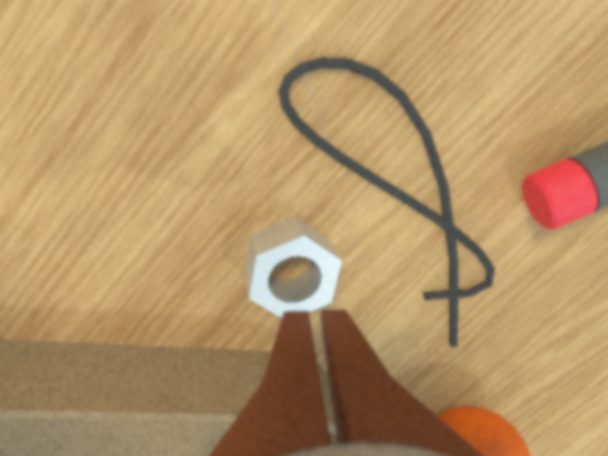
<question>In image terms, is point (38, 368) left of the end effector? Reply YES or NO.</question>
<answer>YES</answer>
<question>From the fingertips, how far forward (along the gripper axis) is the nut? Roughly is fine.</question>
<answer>3 cm</answer>
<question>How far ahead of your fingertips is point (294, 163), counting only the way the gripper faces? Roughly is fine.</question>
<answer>4 cm</answer>
